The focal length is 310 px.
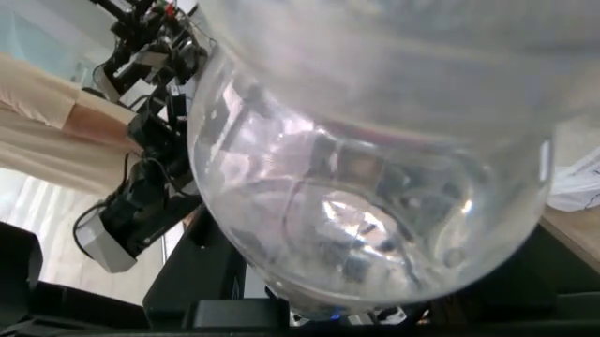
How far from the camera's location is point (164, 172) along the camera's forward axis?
1.702 ft

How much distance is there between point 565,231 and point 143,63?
1283mm

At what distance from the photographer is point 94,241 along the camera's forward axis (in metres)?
0.548

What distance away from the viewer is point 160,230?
1.953 feet

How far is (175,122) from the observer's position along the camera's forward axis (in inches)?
19.41

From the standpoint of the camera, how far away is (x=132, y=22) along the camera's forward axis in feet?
3.682

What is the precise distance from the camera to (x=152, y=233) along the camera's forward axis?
23.31 inches

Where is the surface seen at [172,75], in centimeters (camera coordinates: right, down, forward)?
(-48.7, -34.8, 119.3)

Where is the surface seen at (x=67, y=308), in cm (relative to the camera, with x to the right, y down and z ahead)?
(-17.0, 10.7, 22.5)

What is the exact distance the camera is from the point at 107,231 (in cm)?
55.2

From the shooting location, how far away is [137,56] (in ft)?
3.717

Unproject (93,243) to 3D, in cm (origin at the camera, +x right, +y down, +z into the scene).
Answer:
(-36.9, 14.3, 55.0)

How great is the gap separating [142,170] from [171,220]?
12.1cm

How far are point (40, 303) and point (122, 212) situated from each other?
352mm

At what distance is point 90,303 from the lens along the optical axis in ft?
0.787

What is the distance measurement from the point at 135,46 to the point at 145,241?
2.825 ft
